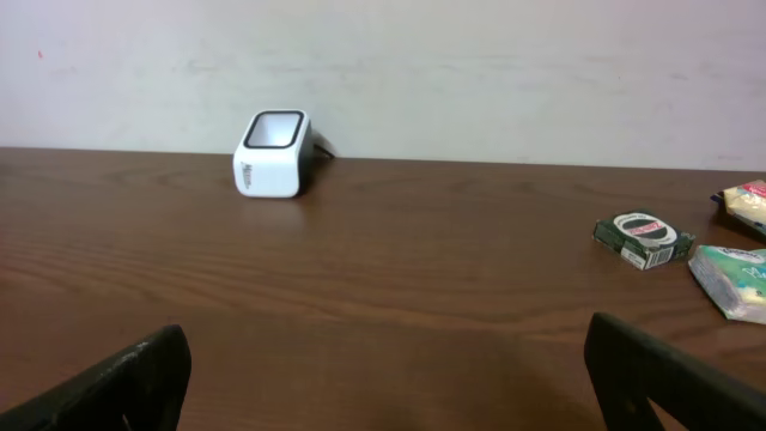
I need to line up with the scanner seen at 274,152. How far sideways?
(A) 5.3 inches to the left
(B) 5.3 inches to the right
(A) 5.3 inches to the left
I need to line up with the small dark round-labelled pack seen at 643,240. How far sideways?
(A) 10.2 inches to the right
(B) 10.2 inches to the left
(A) 10.2 inches to the right
I need to line up with the light blue packet seen at 736,279. How far sideways?
(A) 11.6 inches to the right
(B) 11.6 inches to the left
(A) 11.6 inches to the right
What is the remaining forward travel for the fingers to reach the light blue packet seen at 736,279?
(A) 4.1 inches
(B) 7.8 inches
(B) 7.8 inches
